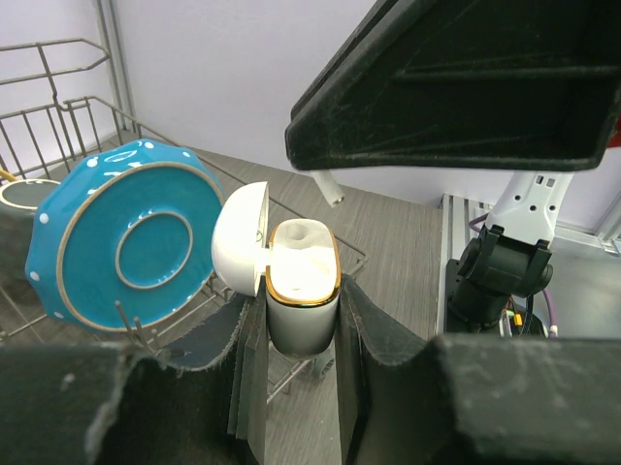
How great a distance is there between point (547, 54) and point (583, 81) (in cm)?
1.1

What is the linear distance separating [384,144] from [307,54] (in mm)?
651

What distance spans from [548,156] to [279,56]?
27.05 inches

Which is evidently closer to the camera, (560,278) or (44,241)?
(44,241)

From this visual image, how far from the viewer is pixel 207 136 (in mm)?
843

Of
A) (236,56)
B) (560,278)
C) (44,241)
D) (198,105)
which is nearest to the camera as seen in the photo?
(44,241)

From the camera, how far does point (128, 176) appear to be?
1.011 feet

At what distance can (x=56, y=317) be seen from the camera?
31.8 centimetres

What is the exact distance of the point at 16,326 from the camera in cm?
40.7

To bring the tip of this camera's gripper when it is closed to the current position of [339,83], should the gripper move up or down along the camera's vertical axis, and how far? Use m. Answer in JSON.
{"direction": "up", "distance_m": 0.056}

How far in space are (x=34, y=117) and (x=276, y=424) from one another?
0.67 m

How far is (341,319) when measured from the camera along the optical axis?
105 millimetres

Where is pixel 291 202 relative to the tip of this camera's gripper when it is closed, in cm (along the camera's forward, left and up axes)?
(53.8, 3.2, 7.5)

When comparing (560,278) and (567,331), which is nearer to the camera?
(567,331)

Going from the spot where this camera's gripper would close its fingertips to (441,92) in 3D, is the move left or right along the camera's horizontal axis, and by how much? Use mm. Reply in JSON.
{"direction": "right", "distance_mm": 37}

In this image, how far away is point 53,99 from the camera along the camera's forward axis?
19.89 inches

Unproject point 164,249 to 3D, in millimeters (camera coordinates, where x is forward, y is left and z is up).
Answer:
(365, 141, -14)

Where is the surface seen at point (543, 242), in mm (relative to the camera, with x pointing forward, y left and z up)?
(399, -245, -9)

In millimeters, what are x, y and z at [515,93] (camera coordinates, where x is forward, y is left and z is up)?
(96, -52, 36)

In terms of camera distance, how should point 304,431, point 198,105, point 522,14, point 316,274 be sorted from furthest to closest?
point 198,105
point 304,431
point 316,274
point 522,14

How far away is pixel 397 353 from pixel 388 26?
7.3 cm

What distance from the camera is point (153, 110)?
33.38 inches

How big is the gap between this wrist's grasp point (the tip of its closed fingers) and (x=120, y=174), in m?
0.22

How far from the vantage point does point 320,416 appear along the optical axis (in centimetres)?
38.8

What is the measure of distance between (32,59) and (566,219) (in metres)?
0.99

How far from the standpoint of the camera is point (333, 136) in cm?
10.4

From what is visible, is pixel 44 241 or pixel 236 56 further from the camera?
pixel 236 56
